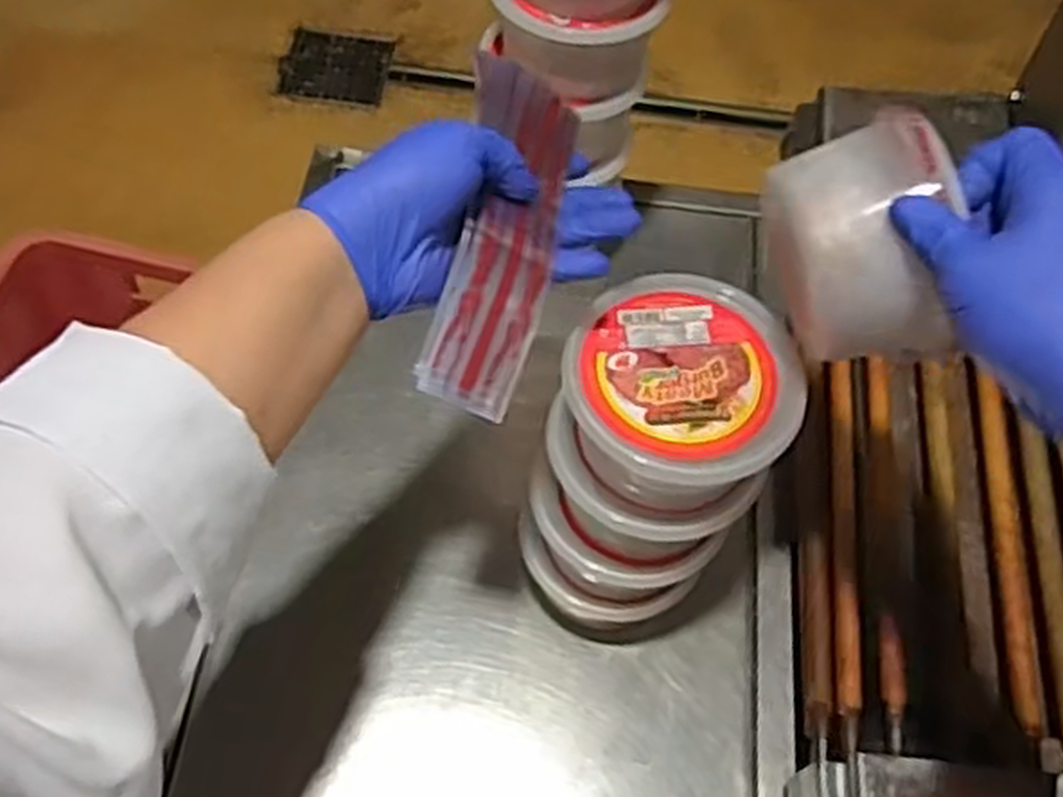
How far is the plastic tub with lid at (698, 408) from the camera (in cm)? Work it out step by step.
Edge pixels: (562, 392), (806, 392)
Actual size ≈ 12.6 cm
Apparent size = 806 - 562 = 244 px
Focal length ≈ 1070 px
Distance = focal length · actual size / apparent size = 1070 · 12.6 / 244 = 55.3 cm
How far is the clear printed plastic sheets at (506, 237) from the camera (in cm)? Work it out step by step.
Edge pixels: (533, 74), (465, 410)
Actual size ≈ 16.2 cm
Apparent size = √((533 - 465)² + (410 - 74)²) = 343 px
Distance = focal length · actual size / apparent size = 1070 · 16.2 / 343 = 50.5 cm
